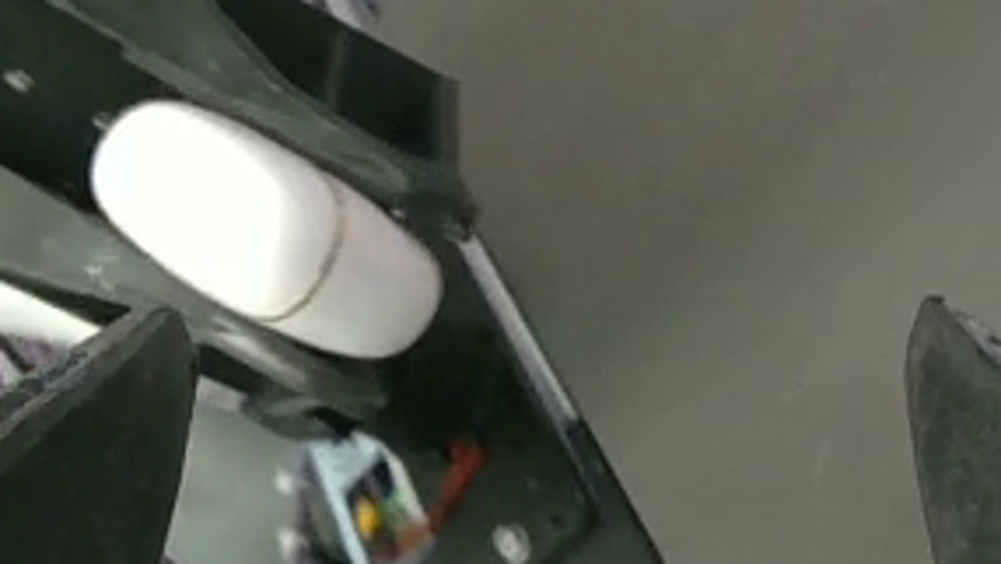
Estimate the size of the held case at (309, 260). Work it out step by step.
Real span ≈ 5.6 cm
Opposite edges: (104, 137), (422, 328)
Span in the image = sqrt((422 - 104)^2 + (328 - 137)^2) = 371 px
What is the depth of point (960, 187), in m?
0.516
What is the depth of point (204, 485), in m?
0.698
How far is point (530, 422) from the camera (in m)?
0.583
